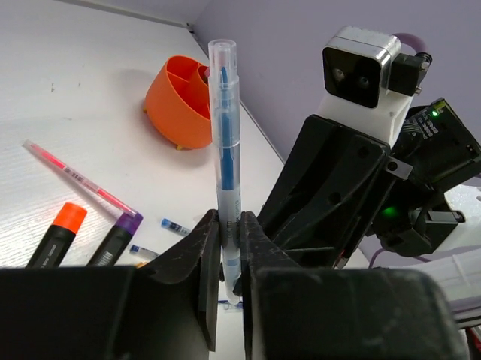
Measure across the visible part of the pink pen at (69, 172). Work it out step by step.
Real size ~ 15.4 cm
Edge pixels: (24, 142), (134, 215)
Size in pixels = sqrt((134 - 24)**2 + (215 - 142)**2) = 132 px
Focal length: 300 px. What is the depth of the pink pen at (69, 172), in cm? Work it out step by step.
Depth = focal length * real size / size in pixels = 300 * 15.4 / 132 = 35.0 cm
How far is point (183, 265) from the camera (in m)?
0.079
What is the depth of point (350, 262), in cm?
72.3
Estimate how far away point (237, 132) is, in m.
0.113
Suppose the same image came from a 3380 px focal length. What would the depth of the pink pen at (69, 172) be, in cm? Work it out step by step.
Depth = focal length * real size / size in pixels = 3380 * 15.4 / 132 = 394.3 cm
